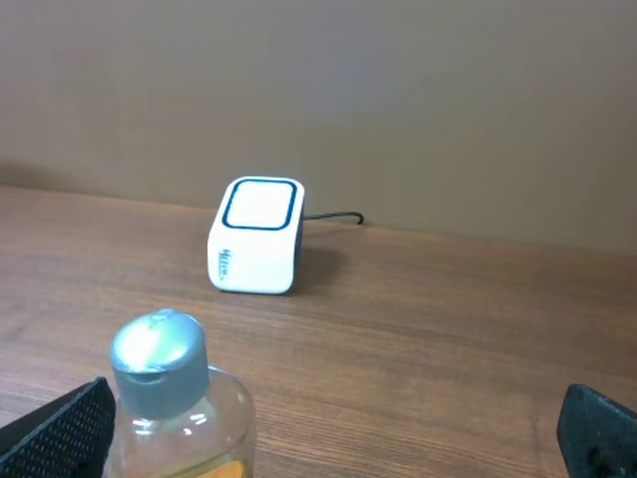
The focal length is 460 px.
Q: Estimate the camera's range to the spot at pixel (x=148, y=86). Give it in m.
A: 0.646 m from the camera.
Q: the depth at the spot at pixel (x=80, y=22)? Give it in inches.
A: Its depth is about 24.9 in.
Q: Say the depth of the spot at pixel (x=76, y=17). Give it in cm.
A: Depth: 63.1 cm.
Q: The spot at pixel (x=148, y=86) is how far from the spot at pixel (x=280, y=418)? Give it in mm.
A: About 507 mm apart.
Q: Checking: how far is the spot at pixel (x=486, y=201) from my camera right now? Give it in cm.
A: It's roughly 58.8 cm from the lens.
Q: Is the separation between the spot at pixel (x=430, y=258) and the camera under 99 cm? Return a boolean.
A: True
